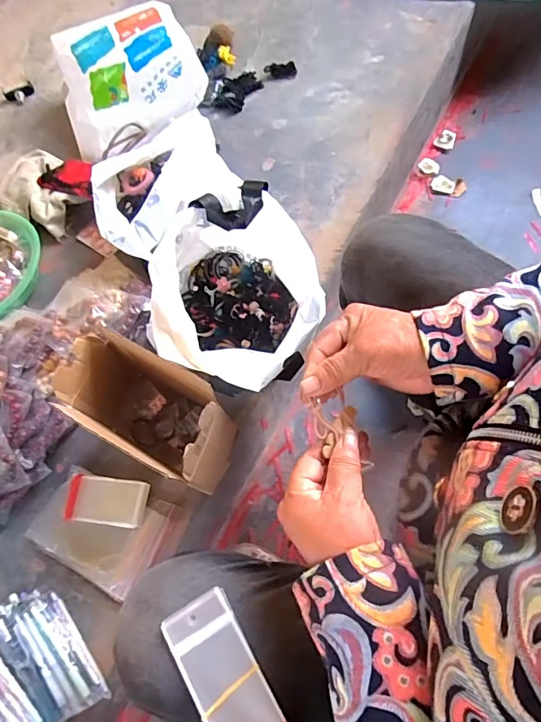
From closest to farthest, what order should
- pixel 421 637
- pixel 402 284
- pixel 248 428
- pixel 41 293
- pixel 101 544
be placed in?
pixel 421 637, pixel 402 284, pixel 101 544, pixel 248 428, pixel 41 293

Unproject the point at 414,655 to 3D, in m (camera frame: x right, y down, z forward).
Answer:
(0.083, 0.169, 0.264)

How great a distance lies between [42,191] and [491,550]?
0.962 metres

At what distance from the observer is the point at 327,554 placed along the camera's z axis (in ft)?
0.966

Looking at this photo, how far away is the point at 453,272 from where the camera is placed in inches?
17.73

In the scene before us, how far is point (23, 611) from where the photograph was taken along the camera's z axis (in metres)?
0.599

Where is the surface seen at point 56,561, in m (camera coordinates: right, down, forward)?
(-0.312, 0.292, 0.670)

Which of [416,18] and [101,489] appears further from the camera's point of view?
[416,18]

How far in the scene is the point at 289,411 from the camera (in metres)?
0.883

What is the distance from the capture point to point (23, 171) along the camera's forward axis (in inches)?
36.05

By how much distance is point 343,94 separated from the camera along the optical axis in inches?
37.62

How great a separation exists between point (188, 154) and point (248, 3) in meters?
0.610

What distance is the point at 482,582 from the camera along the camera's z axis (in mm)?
217

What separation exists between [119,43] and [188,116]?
224 millimetres

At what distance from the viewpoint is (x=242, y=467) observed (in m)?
0.785

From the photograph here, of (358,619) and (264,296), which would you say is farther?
(264,296)

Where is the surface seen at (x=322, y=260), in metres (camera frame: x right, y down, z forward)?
(0.089, -0.174, 0.792)

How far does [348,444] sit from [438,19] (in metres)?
1.058

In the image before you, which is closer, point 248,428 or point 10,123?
point 248,428

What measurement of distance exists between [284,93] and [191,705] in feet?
3.433

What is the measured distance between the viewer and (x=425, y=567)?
338 mm

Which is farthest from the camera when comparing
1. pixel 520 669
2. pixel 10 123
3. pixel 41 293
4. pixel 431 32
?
pixel 10 123

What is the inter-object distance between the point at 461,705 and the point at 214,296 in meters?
0.632
